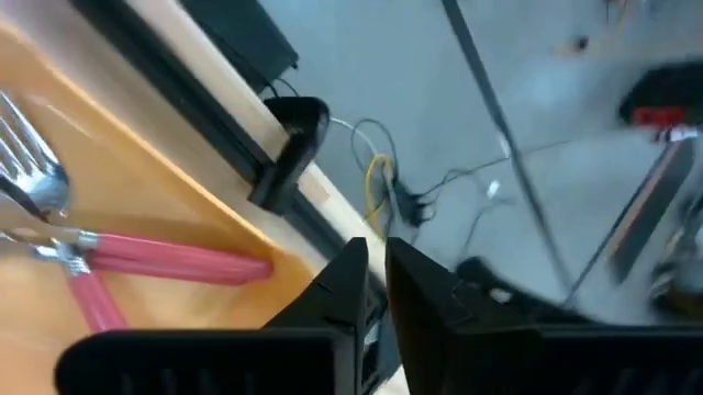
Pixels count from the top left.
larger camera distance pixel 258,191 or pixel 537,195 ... pixel 537,195
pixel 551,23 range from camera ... 1.74 m
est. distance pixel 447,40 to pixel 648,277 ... 2.96 m
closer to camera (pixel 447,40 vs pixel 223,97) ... pixel 223,97
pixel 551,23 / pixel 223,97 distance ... 2.02 m
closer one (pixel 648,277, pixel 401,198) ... pixel 401,198
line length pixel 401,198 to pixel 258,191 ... 1.21 m
